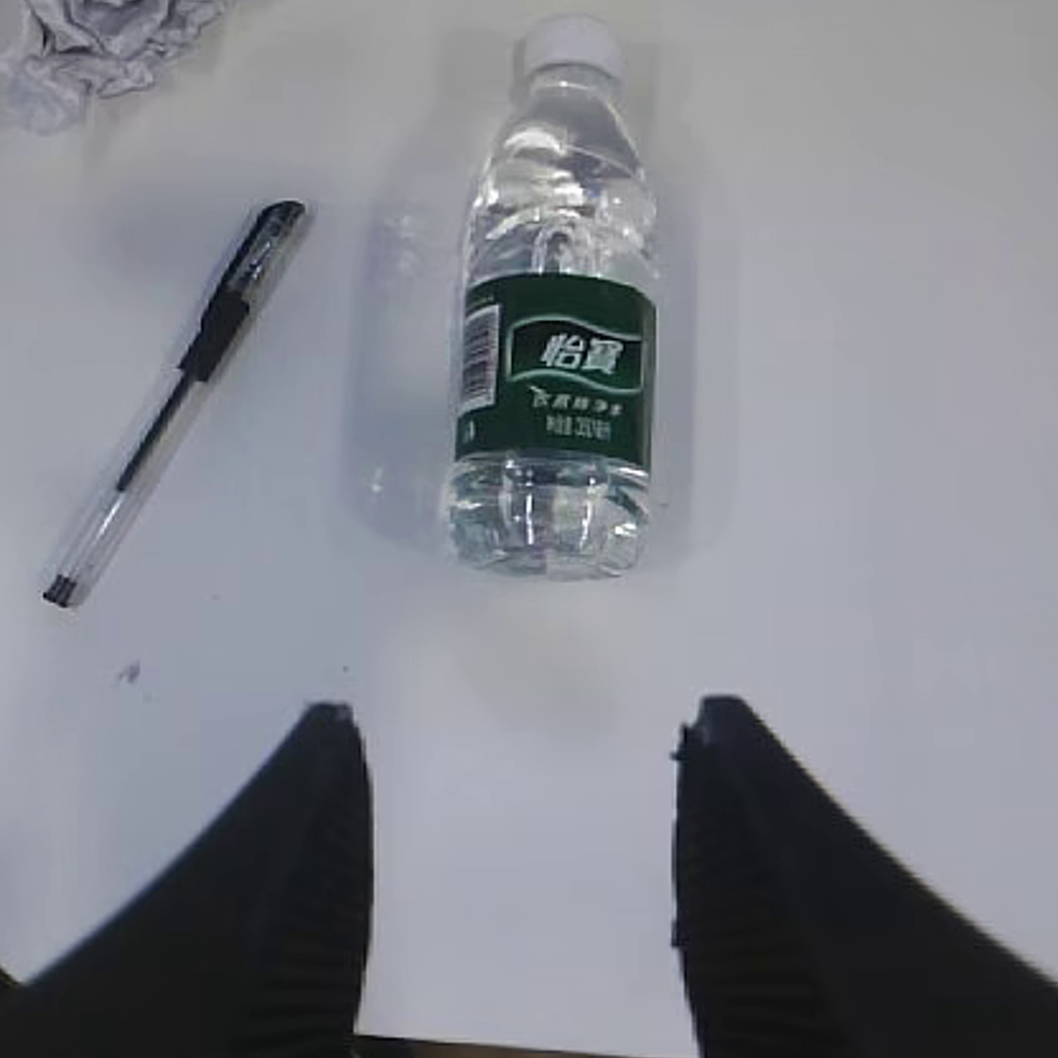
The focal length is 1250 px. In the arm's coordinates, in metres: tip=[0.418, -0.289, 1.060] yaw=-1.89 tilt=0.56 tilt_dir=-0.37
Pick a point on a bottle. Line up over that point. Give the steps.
Bottle: pixel (558, 326)
Going straight down, the gripper lands at: (474, 670)
Gap right in the picture ≈ 0.023 m
Gap up in the picture ≈ 0.099 m
Picture right, in the arm's axes = (cos(yaw), sin(yaw)) = (cos(-1.89), sin(-1.89)) = (-0.314, -0.949)
Picture up, in the arm's axes = (-sin(yaw), cos(yaw)) = (0.949, -0.314)
Move = gap right * picture right + gap up * picture up = 0.023 * (-0.314, -0.949) + 0.099 * (0.949, -0.314) = (0.087, -0.053) m
Target = tip + move = (0.418, -0.289) + (0.087, -0.053) = (0.505, -0.342) m
Distance to move = sqrt(0.087^2 + (-0.053)^2) = 0.102 m
Already lined up (within 0.02 m)? 0.102 >= 0.02, so no
